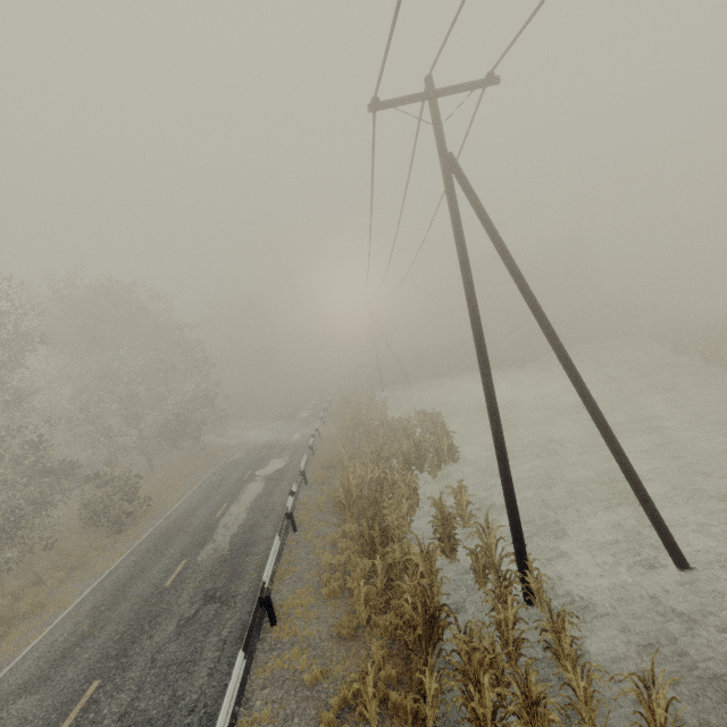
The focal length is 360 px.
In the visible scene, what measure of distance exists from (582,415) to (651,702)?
19.1 metres

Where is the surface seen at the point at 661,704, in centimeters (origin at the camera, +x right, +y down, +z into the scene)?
(439, 502, 535)

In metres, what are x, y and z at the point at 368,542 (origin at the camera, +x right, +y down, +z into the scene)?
(0.16, 5.47, 11.12)

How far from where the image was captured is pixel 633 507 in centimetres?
1193

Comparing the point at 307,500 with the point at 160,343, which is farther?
the point at 160,343

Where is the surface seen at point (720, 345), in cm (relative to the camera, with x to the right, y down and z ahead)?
(2386, -118, 2428)

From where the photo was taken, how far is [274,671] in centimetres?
831

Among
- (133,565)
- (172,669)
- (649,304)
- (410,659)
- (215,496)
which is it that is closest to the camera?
(410,659)

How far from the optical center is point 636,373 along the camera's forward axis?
1116 inches

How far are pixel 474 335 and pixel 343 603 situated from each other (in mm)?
8062

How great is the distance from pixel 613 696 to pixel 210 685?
815cm

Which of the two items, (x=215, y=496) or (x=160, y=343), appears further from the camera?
(x=160, y=343)

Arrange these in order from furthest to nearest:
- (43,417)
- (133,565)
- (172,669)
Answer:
(43,417), (133,565), (172,669)

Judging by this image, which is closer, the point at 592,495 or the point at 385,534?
the point at 385,534

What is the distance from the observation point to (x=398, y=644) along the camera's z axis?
8.35 metres

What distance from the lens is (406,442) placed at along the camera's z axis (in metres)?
19.5

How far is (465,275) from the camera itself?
8367mm

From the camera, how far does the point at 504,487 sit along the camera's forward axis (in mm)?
8672

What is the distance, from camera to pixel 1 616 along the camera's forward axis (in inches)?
497

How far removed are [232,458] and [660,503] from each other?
26.9 meters

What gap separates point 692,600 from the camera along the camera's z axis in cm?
807
